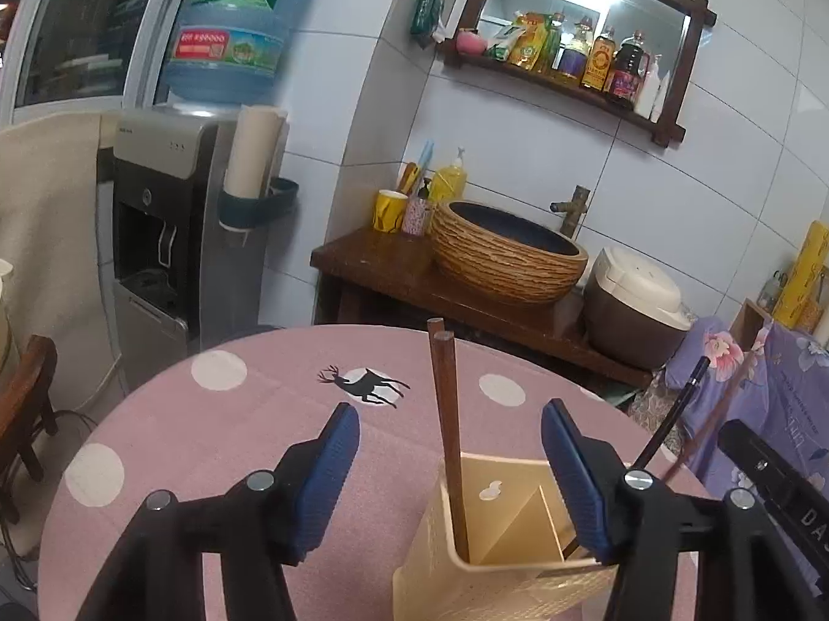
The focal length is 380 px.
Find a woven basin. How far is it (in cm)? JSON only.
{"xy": [516, 260], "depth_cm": 73.1}
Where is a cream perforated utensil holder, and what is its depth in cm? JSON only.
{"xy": [519, 580], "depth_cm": 14.7}
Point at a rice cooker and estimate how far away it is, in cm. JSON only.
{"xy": [638, 323], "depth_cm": 66.5}
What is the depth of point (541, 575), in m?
0.15
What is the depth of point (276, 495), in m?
0.07
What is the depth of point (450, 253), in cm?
79.6
